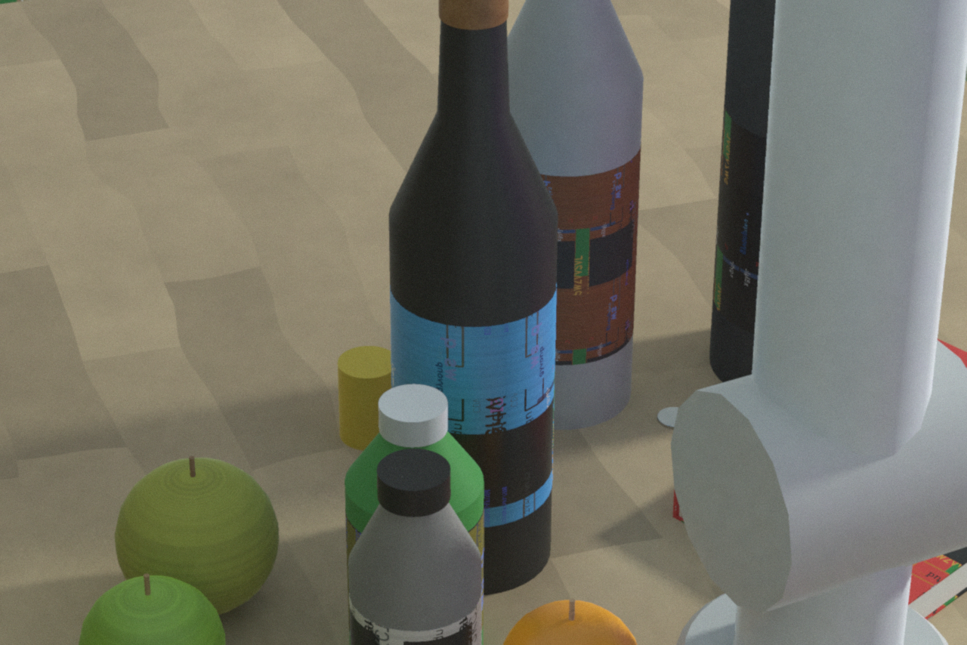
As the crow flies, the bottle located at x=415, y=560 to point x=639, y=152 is 0.32 metres.
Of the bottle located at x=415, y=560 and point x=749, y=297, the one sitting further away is point x=749, y=297.
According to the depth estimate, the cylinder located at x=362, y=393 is 1.30 metres from the camera.
